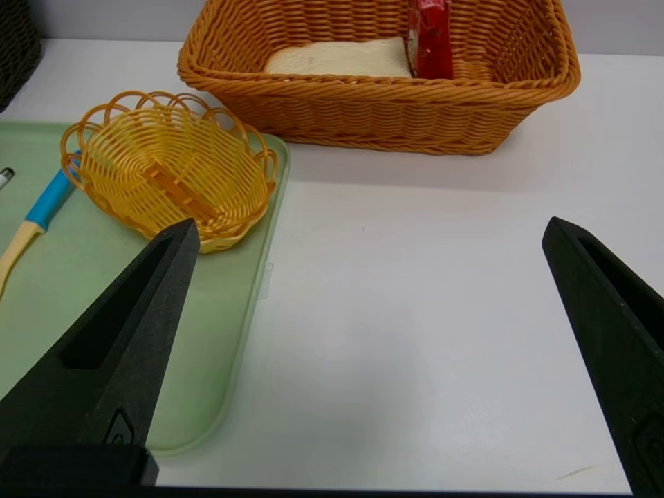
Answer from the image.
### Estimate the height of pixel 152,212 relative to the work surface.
Its height is 1.7 centimeters.

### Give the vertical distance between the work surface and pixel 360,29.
It's 3.8 centimeters up.

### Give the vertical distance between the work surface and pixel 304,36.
Its height is 3.0 centimeters.

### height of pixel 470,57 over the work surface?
It's 2.1 centimeters up.

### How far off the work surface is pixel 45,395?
Its height is 20.0 centimeters.

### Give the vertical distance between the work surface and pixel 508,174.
Its height is 0.0 centimeters.

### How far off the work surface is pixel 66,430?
It's 20.2 centimeters up.

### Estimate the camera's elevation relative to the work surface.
The camera is at 26.9 centimeters.

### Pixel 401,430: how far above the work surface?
It's 0.0 centimeters up.

